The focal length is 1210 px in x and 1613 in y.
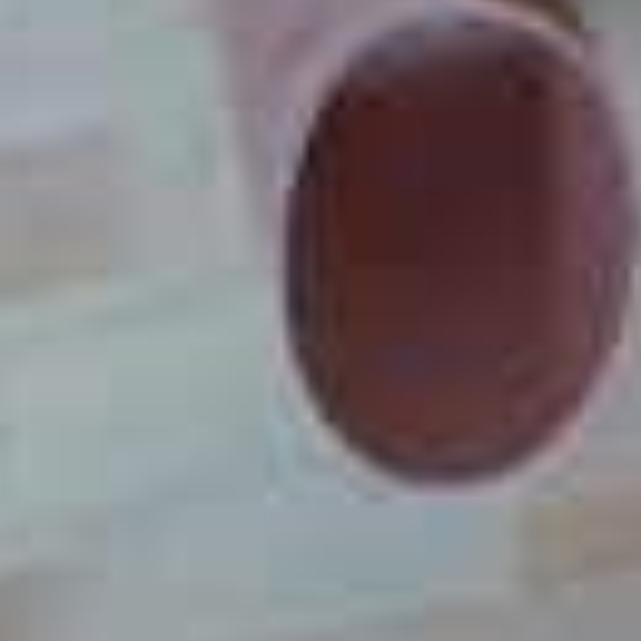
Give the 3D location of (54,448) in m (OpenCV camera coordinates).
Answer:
(-0.085, 0.031, 0.387)

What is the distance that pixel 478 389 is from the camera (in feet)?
0.95

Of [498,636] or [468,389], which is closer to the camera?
[468,389]

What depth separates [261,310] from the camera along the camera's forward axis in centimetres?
37.2

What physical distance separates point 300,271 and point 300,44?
0.180ft

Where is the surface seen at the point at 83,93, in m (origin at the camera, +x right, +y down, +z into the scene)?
(-0.068, -0.049, 0.346)

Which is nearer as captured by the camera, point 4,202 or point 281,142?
point 281,142

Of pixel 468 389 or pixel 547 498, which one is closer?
pixel 468 389

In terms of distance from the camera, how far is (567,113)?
12.14 inches

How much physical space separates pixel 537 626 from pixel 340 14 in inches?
8.87

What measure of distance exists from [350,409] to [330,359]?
0.01 metres

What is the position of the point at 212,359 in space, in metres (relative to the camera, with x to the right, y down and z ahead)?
(-0.034, 0.009, 0.378)

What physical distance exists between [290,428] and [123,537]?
2.50 inches

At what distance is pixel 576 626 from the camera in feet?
1.39

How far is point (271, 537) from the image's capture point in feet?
1.32

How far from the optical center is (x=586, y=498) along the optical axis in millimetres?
405

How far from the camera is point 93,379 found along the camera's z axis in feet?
1.24

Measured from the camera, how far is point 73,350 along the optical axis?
37.5 cm

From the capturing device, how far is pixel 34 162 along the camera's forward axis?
0.35 metres

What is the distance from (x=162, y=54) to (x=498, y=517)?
160mm
